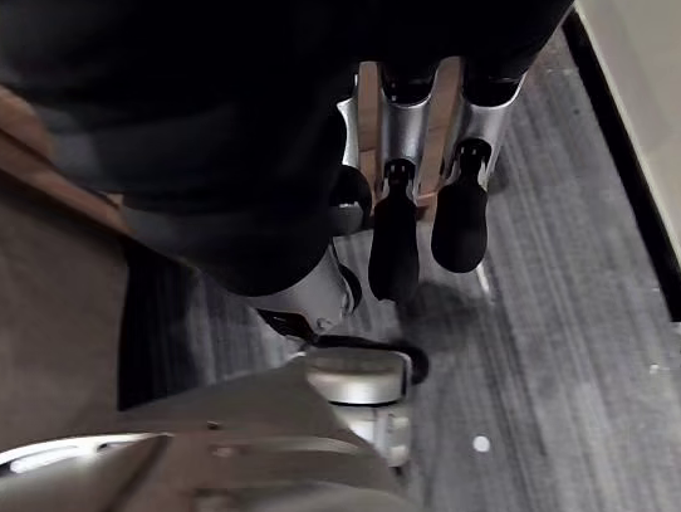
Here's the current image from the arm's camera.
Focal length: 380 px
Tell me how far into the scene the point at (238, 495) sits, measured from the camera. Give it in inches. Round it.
5 inches

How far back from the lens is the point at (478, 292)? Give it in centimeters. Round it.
62 centimeters

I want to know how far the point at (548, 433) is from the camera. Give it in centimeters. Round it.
56 centimeters

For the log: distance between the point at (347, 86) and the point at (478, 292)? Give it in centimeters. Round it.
60 centimeters

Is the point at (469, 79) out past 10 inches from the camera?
no

